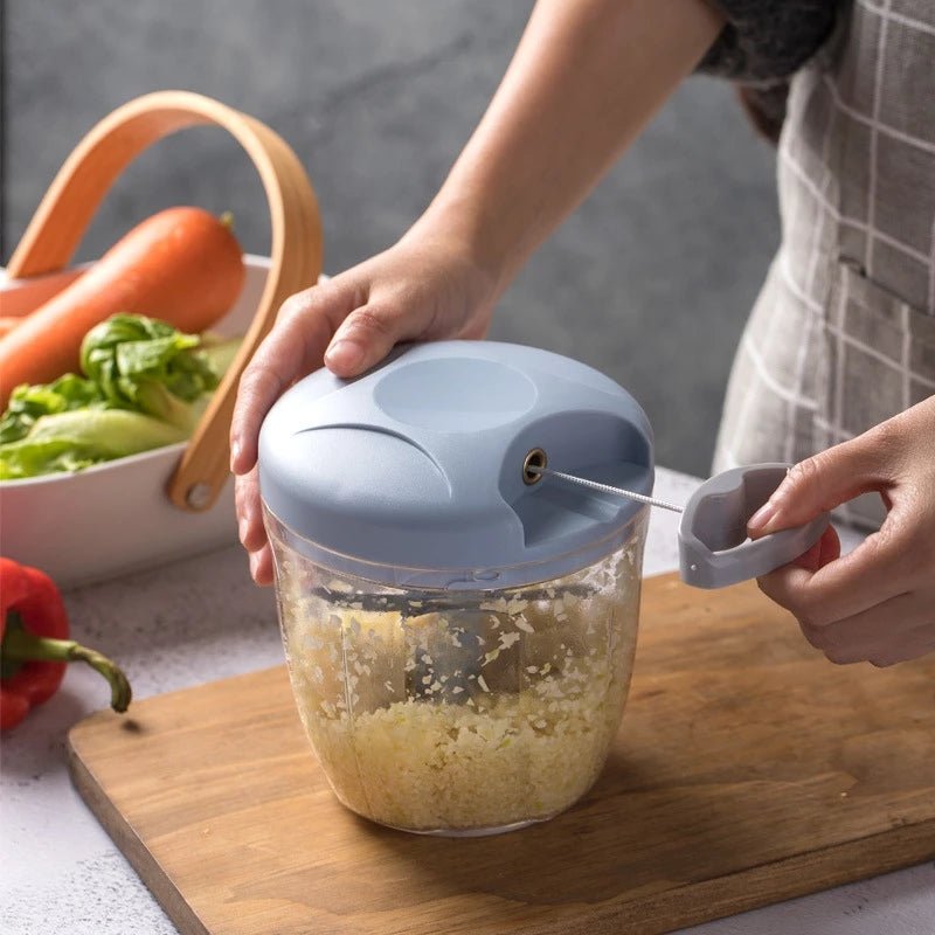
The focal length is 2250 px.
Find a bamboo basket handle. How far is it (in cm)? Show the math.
Location: (284, 249)
Endpoints: (144, 98), (217, 494)
Size in the image = sqrt((217 - 144)**2 + (494 - 98)**2) = 403 px
True size ~ 17.0 cm
Depth = focal length * true size / size in the image = 2250 * 17.0 / 403 = 94.9 cm
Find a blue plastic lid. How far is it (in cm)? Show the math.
Location: (456, 468)
Endpoints: (260, 471), (652, 461)
Size in the image = sqrt((652 - 260)**2 + (471 - 461)**2) = 392 px
True size ~ 12.3 cm
Depth = focal length * true size / size in the image = 2250 * 12.3 / 392 = 70.6 cm
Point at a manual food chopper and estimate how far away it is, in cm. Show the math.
Location: (461, 580)
Endpoints: (456, 341), (461, 832)
Size in the image = sqrt((461 - 456)**2 + (832 - 341)**2) = 491 px
True size ~ 15.7 cm
Depth = focal length * true size / size in the image = 2250 * 15.7 / 491 = 71.9 cm
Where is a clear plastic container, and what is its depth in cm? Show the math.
Location: (458, 687)
Endpoints: (293, 684), (627, 691)
Size in the image = sqrt((627 - 293)**2 + (691 - 684)**2) = 334 px
True size ~ 10.8 cm
Depth = focal length * true size / size in the image = 2250 * 10.8 / 334 = 72.8 cm
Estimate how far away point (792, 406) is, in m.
1.058
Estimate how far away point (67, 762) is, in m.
0.826
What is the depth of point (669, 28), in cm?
92.8
